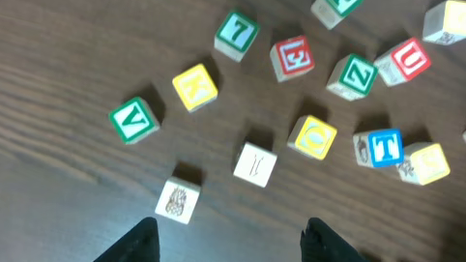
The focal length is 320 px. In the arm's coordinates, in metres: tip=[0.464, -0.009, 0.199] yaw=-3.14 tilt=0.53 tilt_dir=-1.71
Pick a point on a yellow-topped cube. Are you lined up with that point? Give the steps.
Yellow-topped cube: at (194, 86)
Going straight down, the gripper lands at: (208, 175)
Gap right in the image ≈ -0.014 m
Gap up in the image ≈ 0.079 m
Image right, in the arm's axes = (cos(yaw), sin(yaw)) = (cos(-3.14), sin(-3.14)) = (-1.000, -0.002)
Image up, in the arm's axes = (-sin(yaw), cos(yaw)) = (0.002, -1.000)
Move = gap right × image right + gap up × image up = -0.014 × (-1.000, -0.002) + 0.079 × (0.002, -1.000) = (0.014, -0.079) m
Target = tip + move = (0.464, -0.009) + (0.014, -0.079) = (0.478, -0.088) m
Length of the move = √(0.014² + (-0.079)²) = 0.080 m
Lined up (within 0.02 m)? 0.080 ≥ 0.02, so no
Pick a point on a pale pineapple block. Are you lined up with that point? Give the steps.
Pale pineapple block: at (180, 195)
Going straight down, the gripper lands at: (208, 175)
Gap right in the image ≈ -0.024 m
Gap up in the image ≈ -0.015 m
Image right, in the arm's axes = (cos(yaw), sin(yaw)) = (cos(-3.14), sin(-3.14)) = (-1.000, -0.002)
Image up, in the arm's axes = (-sin(yaw), cos(yaw)) = (0.002, -1.000)
Move = gap right × image right + gap up × image up = -0.024 × (-1.000, -0.002) + (-0.015) × (0.002, -1.000) = (0.024, 0.015) m
Target = tip + move = (0.464, -0.009) + (0.024, 0.015) = (0.488, 0.006) m
Length of the move = √(0.024² + 0.015²) = 0.028 m
Lined up (within 0.02 m)? 0.028 ≥ 0.02, so no
